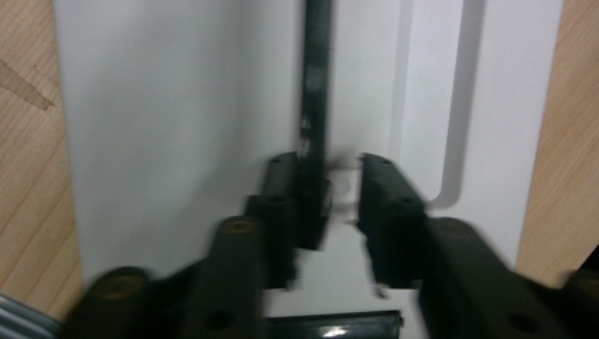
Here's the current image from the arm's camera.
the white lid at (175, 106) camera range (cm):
10.2
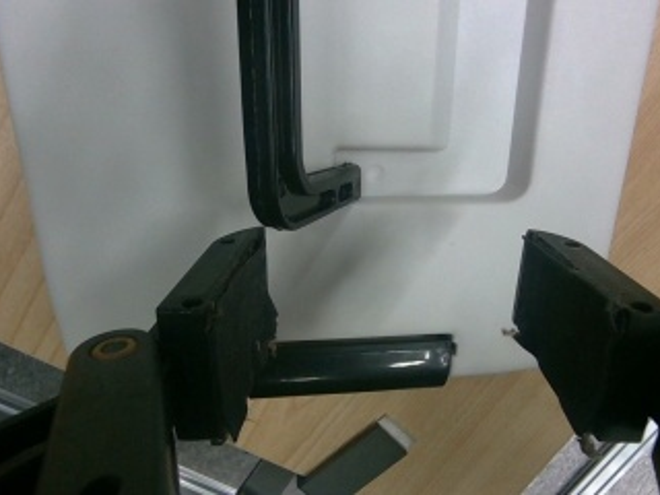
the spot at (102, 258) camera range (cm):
13.0
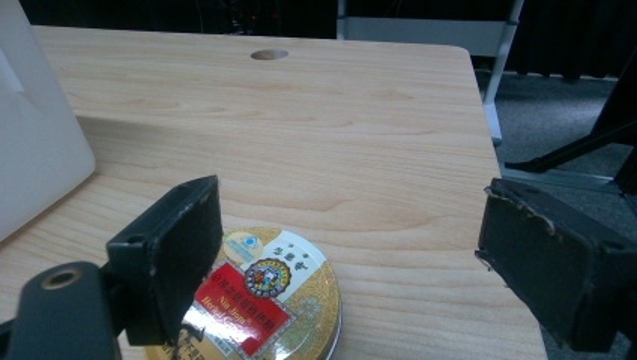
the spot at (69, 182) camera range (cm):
20.3
